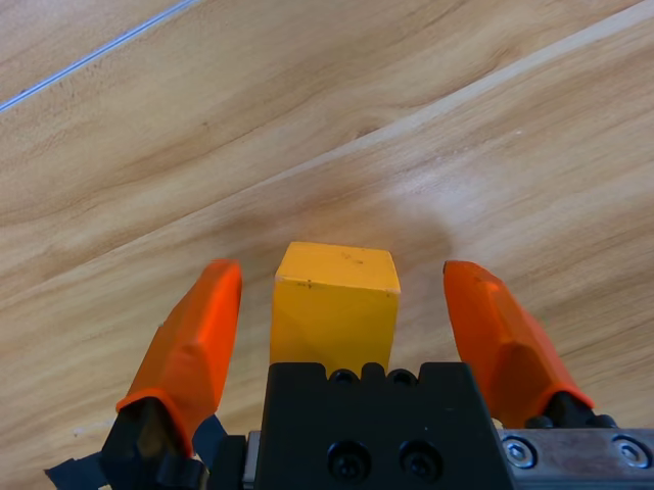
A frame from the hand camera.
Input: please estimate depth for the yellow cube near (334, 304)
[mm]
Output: The distance between the lens and the yellow cube near (334, 304) is 128 millimeters.
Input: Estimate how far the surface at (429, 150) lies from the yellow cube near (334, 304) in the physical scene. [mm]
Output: The yellow cube near (334, 304) and the surface at (429, 150) sit about 69 millimeters from each other.
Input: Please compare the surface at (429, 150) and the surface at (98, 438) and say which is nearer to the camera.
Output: In the depth comparison of the surface at (429, 150) and the surface at (98, 438), the closer one is the surface at (429, 150).
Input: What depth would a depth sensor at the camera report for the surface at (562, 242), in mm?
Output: The surface at (562, 242) is at a depth of 158 millimeters.
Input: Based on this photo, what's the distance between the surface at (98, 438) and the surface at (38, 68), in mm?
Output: Measured point to point, the surface at (98, 438) and the surface at (38, 68) are 170 millimeters apart.
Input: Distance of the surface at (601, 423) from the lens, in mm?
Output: The camera sees the surface at (601, 423) at a depth of 86 millimeters.
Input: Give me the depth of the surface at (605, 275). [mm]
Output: From the viewpoint of this photo, the surface at (605, 275) is 161 millimeters away.
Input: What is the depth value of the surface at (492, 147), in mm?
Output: The depth at the surface at (492, 147) is 148 millimeters.
